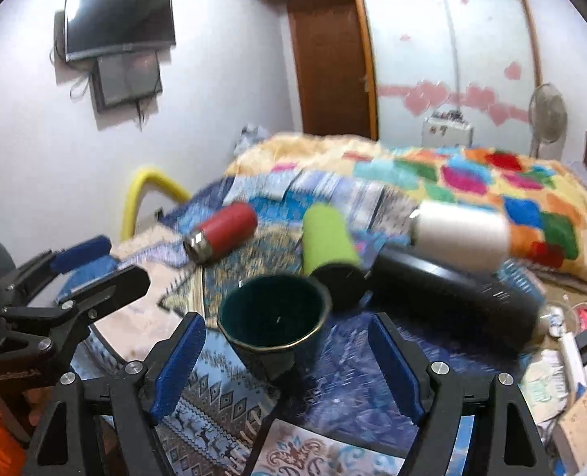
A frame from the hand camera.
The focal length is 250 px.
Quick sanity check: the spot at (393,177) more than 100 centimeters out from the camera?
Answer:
Nope.
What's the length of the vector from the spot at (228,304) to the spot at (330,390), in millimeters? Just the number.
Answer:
110
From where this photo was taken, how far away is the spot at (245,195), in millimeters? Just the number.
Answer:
741
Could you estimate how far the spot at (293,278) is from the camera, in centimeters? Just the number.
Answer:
18.0
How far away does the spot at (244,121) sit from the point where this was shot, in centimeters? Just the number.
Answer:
196.2
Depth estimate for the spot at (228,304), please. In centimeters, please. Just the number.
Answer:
16.5
